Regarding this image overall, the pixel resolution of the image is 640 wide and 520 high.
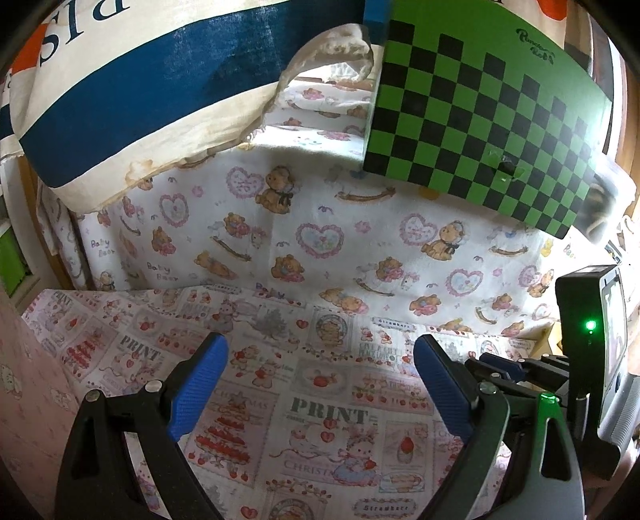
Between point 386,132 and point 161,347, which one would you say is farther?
point 161,347

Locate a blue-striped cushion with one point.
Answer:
(140,88)

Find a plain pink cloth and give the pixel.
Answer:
[28,400]

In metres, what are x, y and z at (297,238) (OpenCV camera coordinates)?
(-0.017, -0.022, 0.191)

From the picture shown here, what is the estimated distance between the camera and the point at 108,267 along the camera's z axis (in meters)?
0.251

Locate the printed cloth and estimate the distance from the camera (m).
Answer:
(320, 419), 0.144 m

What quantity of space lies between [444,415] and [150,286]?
31.0cm

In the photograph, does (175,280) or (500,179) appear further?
(175,280)

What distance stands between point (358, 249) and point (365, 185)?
5.1cm

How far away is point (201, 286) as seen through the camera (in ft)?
0.779

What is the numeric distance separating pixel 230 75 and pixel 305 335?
0.684 feet

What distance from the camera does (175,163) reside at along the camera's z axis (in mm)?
153

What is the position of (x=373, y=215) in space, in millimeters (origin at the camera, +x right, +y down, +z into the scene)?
(38, -36, 167)

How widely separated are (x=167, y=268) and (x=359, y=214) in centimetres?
20.5

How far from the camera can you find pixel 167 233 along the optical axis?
0.201 m

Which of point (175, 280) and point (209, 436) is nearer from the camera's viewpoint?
point (209, 436)

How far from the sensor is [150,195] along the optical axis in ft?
0.587

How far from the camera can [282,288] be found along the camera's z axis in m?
0.228

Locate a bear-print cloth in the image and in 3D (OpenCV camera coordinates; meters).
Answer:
(320, 232), at (0.001, -0.026, 0.184)

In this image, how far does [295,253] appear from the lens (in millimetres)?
200

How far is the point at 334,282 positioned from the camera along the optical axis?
0.695 ft
